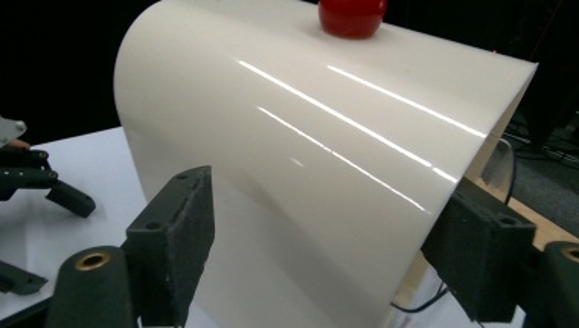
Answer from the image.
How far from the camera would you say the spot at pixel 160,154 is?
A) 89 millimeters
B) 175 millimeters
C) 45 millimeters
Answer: B)
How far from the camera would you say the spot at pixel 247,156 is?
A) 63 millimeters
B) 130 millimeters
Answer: B)
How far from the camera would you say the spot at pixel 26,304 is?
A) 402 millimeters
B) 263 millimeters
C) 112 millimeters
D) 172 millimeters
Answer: B)
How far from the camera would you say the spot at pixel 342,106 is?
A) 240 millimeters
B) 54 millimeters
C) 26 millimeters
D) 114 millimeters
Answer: D)
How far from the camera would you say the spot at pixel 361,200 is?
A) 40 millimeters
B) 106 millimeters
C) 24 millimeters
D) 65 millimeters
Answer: B)
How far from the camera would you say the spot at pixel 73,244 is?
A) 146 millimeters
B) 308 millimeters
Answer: B)
